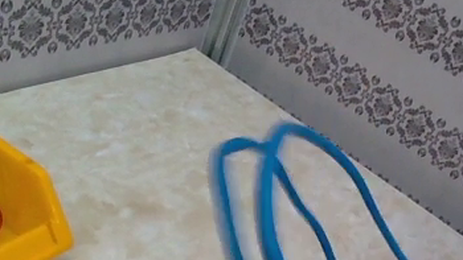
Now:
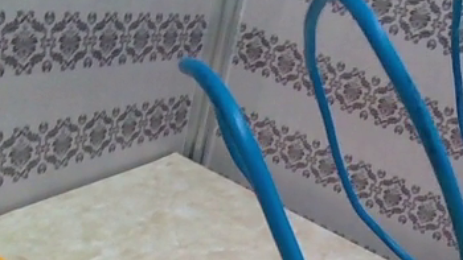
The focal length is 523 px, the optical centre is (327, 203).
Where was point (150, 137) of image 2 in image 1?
[169, 28]
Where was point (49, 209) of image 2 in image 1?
[58, 92]
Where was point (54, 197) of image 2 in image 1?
[64, 80]
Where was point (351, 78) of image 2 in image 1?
out of view
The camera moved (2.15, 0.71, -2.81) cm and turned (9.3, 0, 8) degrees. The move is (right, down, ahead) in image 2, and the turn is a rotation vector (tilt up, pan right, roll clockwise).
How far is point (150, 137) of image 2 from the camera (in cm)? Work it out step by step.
Match in image 1: (169, 28)
Lens distortion: small
Corrected for the turn = (169, 28) rotated by (-9.3, 0, -8) degrees = (158, 140)
Shift in x = 158 − 150 = 8 px, too small to triangulate
Depth by eye ≈ 82.3 cm
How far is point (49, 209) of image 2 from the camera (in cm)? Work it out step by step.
Match in image 1: (58, 92)
Lens distortion: small
Corrected for the turn = (58, 92) rotated by (-9.3, 0, -8) degrees = (55, 216)
Shift in y = 216 − 209 = 7 px, too small to triangulate
Depth by eye ≈ 65.3 cm
